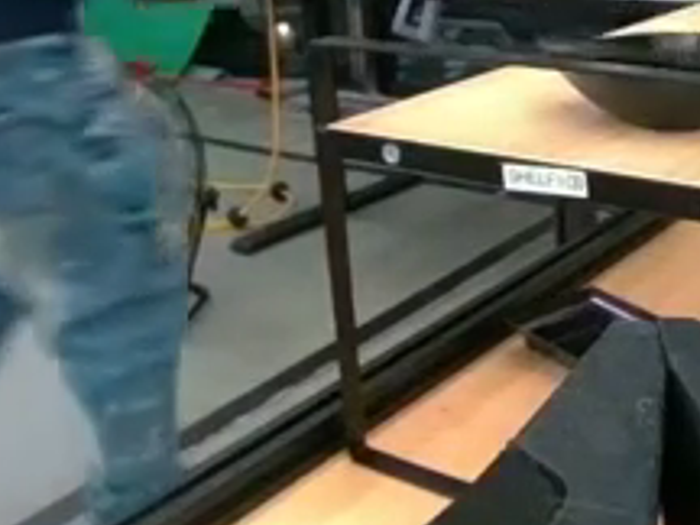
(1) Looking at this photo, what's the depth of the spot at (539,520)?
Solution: About 6.4 centimetres
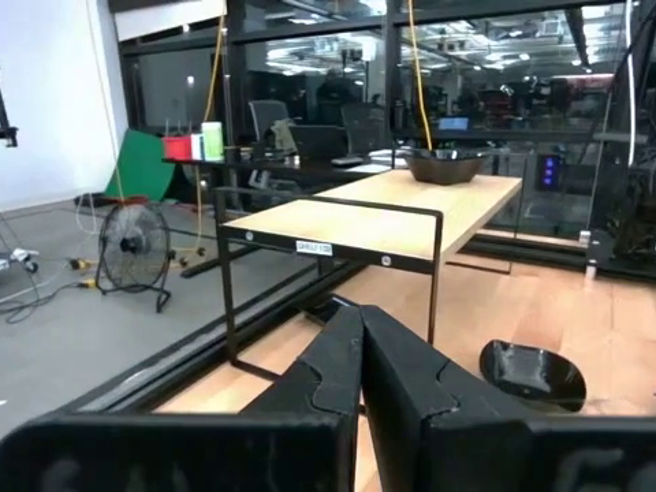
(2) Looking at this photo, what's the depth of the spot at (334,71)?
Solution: About 370.4 centimetres
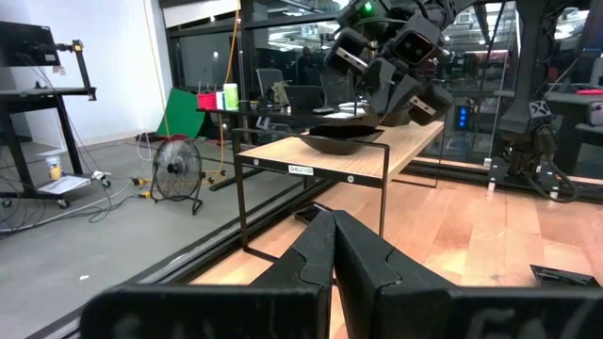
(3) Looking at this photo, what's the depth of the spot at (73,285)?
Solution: About 178.9 centimetres
